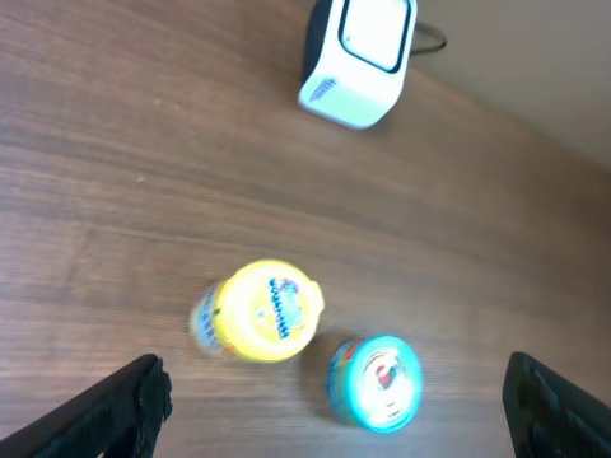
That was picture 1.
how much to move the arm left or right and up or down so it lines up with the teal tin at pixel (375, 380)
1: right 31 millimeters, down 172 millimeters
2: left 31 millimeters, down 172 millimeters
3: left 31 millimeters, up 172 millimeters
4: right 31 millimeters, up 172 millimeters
1
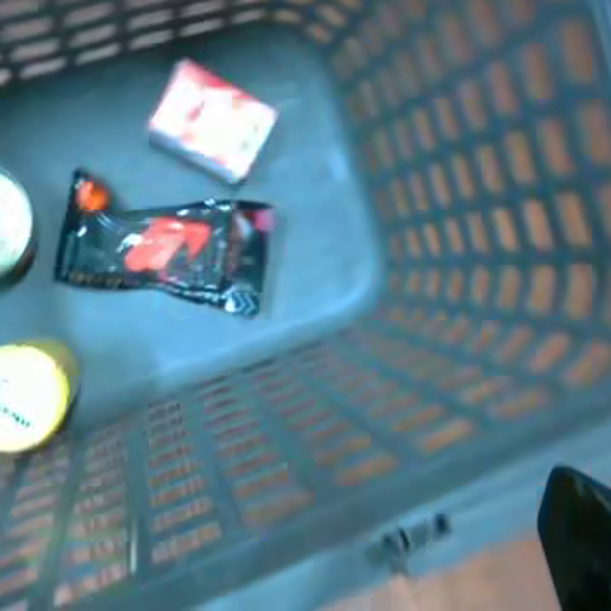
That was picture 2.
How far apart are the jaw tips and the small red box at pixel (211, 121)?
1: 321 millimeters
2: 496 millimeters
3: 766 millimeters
1
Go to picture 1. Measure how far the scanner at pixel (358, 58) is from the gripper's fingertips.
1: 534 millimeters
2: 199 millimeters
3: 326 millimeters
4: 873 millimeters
3
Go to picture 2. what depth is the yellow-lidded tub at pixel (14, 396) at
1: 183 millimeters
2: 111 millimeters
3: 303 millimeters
3
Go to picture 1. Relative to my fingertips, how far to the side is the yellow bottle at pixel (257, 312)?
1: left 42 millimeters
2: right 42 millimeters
1
